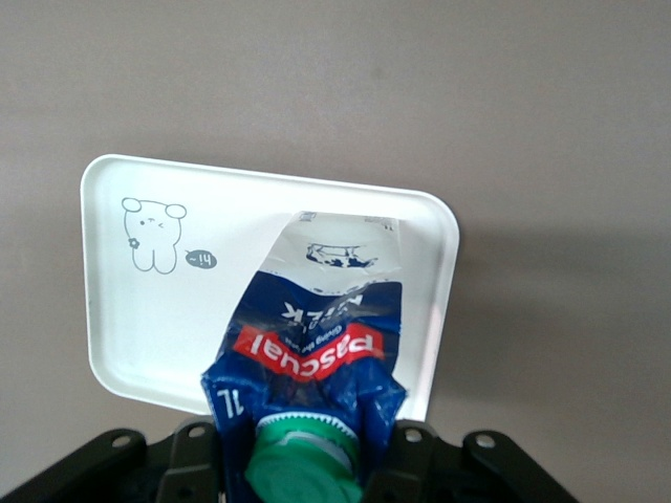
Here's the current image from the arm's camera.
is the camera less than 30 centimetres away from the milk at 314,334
yes
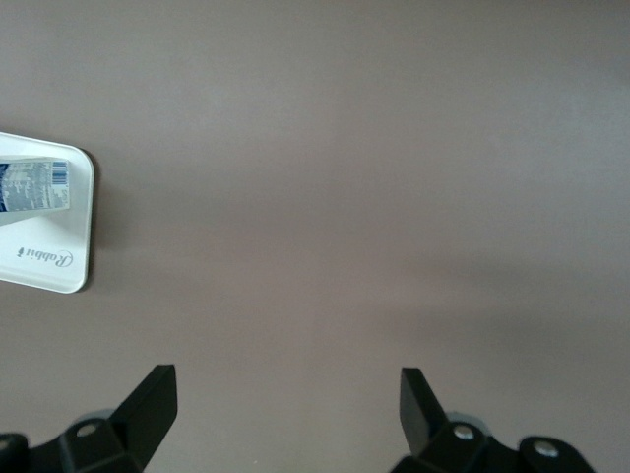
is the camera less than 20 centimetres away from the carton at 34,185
no
